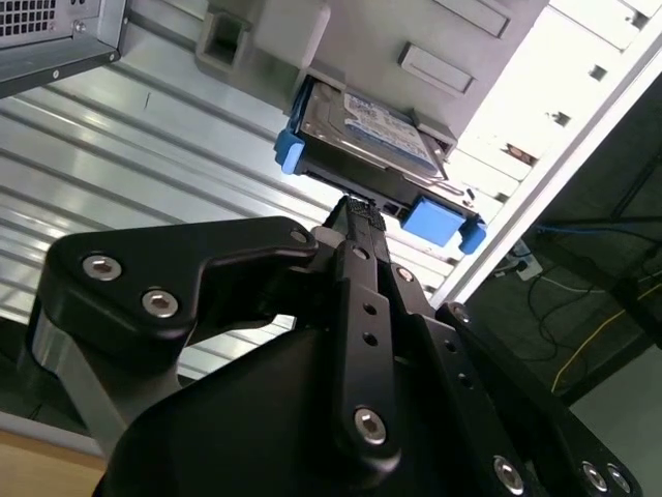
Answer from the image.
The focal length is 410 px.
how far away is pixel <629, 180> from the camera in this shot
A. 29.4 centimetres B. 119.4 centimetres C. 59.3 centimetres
B
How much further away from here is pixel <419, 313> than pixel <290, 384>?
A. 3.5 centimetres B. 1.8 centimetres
A
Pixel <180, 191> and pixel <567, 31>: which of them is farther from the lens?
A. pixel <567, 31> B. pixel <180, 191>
B
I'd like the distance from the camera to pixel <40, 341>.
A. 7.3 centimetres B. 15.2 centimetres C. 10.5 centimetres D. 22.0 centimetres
A
